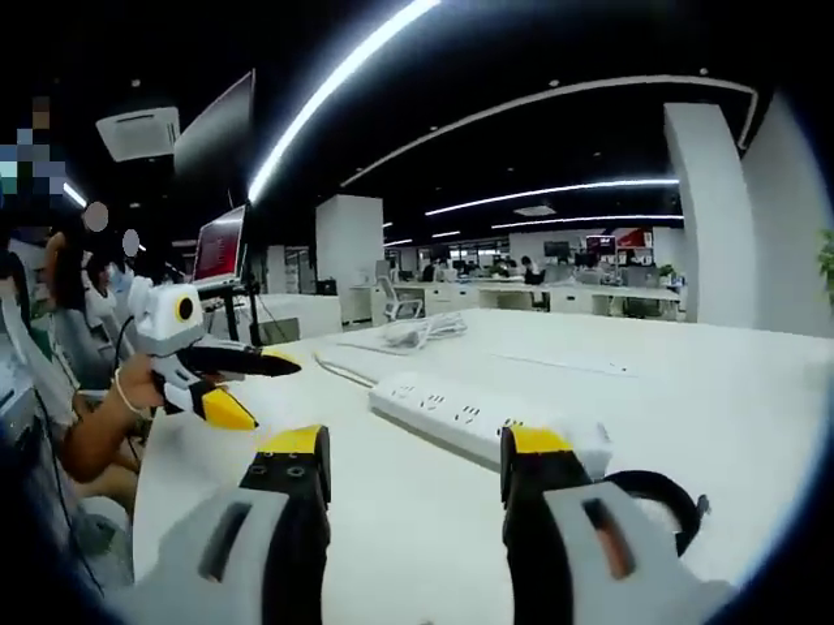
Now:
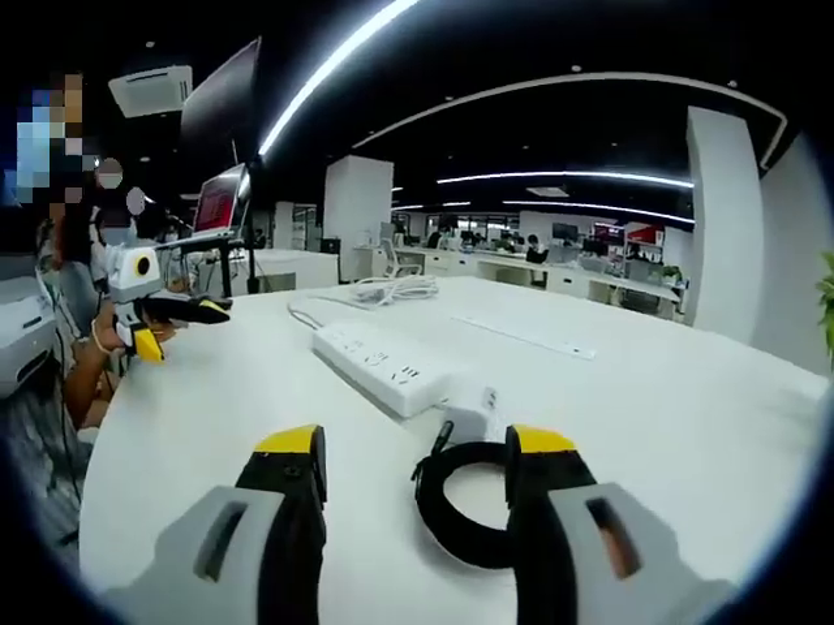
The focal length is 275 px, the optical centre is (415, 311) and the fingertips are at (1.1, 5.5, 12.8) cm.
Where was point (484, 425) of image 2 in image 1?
[605, 461]
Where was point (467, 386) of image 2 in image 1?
[578, 427]
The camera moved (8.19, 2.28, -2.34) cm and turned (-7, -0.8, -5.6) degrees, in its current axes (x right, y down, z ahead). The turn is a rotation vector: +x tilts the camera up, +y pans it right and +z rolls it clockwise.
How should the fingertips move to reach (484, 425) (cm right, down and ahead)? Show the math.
Same point in image 1: (605, 461)
Lens distortion: too large to triangulate
Estimated depth ~ 17.7 cm
Right of the camera ~ 4.8 cm
Down from the camera ~ 8.0 cm
Offset = (right, down, depth) - fingertips = (4.8, 8.0, 17.7) - (1.1, 5.5, 12.8) = (3.7, 2.5, 4.9) cm
Would the fingertips close on that exact spot? no
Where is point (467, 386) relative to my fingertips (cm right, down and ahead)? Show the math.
Same point in image 1: (578, 427)
Lens distortion: too large to triangulate
Estimated depth ~ 21.1 cm
Right of the camera ~ 4.1 cm
Down from the camera ~ 6.0 cm
Offset = (right, down, depth) - fingertips = (4.1, 6.0, 21.1) - (1.1, 5.5, 12.8) = (3.0, 0.5, 8.3) cm
Would the fingertips close on that exact spot? no
